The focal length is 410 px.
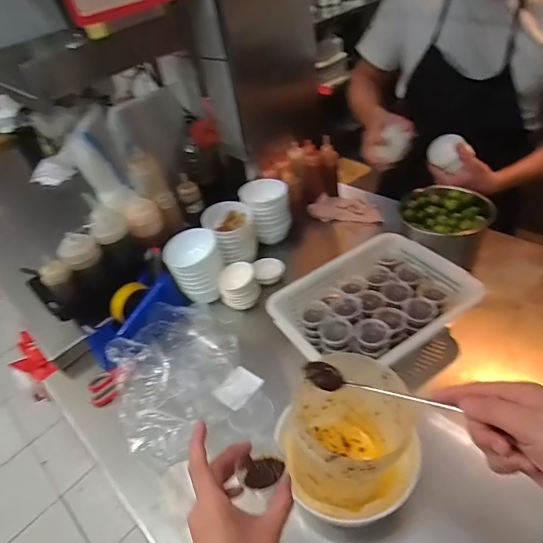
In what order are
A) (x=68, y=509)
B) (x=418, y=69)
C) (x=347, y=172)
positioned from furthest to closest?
1. (x=347, y=172)
2. (x=68, y=509)
3. (x=418, y=69)

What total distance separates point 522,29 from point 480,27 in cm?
7.7

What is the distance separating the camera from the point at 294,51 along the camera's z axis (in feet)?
3.553

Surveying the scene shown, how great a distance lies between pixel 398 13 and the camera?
924 mm

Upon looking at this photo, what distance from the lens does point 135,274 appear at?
0.852 m

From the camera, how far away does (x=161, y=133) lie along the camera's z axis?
94.5cm

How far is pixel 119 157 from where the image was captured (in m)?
0.900

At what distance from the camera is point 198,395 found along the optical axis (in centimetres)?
69.5

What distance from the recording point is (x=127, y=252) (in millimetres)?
833

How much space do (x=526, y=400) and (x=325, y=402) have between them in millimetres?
321

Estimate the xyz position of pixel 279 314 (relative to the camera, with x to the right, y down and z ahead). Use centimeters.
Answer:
(1.5, 7.5, 71.0)

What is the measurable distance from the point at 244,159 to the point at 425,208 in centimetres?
42.2

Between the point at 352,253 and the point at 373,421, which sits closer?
the point at 373,421

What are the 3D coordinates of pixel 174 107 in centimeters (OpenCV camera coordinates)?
(-22.0, -37.3, 93.3)

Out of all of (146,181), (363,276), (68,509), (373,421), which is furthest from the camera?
(68,509)

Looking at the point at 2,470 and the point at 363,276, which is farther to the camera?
the point at 2,470

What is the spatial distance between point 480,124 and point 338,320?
602 mm

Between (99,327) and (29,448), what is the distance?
1121mm

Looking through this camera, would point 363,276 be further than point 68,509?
No

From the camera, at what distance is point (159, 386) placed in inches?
28.53

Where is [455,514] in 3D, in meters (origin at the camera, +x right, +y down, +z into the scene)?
(0.261, 0.344, 0.582)

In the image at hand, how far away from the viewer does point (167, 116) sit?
0.937m

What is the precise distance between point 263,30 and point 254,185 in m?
0.475
